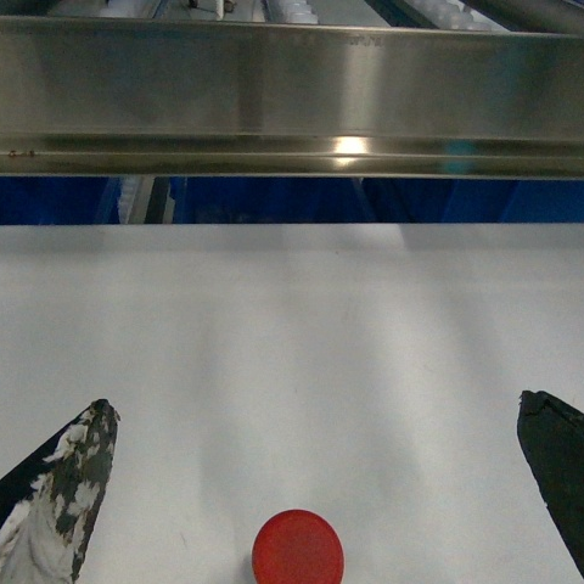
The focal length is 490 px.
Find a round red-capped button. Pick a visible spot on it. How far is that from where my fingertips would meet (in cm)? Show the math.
Where the fingertips would meet: pixel (322, 413), depth ≈ 10.0 cm
Round red-capped button: pixel (297, 548), depth ≈ 19.9 cm
Forward = object depth − fingertip depth = 19.9 − 10.0 = 9.9 cm
Right of the fingertips ≈ -0.2 cm
Down from the fingertips ≈ 7.8 cm
Distance = √(forward² + right² + down²) = √(9.9² + (-0.2)² + 7.8²) = 12.6 cm
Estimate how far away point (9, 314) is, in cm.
35.5
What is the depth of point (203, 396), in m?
0.324
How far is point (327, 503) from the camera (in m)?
0.286
